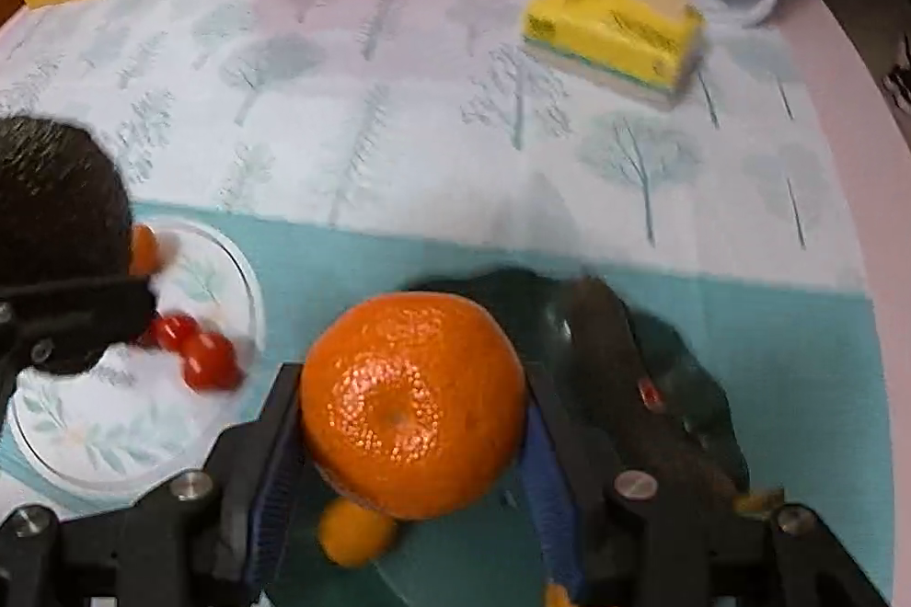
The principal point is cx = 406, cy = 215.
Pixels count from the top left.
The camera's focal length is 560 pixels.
Tell me the coordinates of the avocado in the camera's frame of reference, where the axes are x forward, y right, z up, in inches.

(4.4, -3.6, 0.3)

